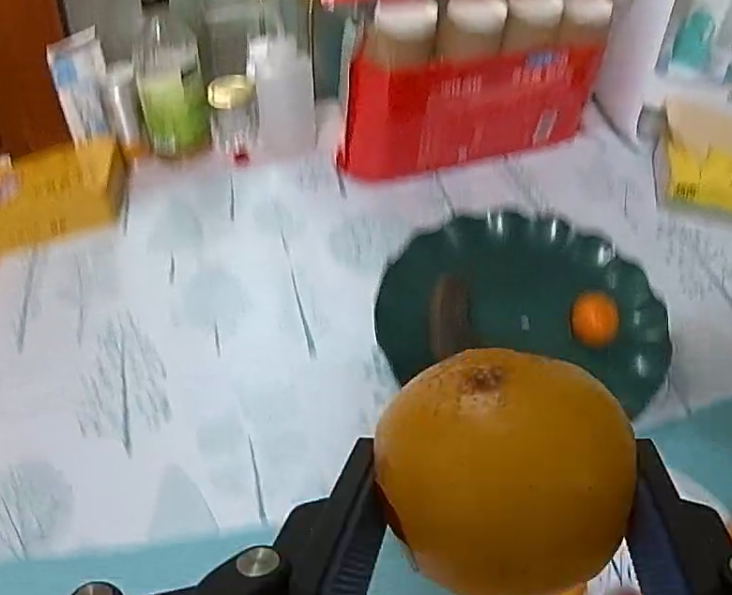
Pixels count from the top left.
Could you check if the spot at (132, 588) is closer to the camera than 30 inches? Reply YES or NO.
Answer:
YES
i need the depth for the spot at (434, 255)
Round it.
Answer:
Close to 50 centimeters.
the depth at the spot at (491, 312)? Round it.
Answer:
The spot at (491, 312) sits about 47 centimeters away.
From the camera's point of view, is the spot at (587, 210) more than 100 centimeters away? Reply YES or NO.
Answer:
NO
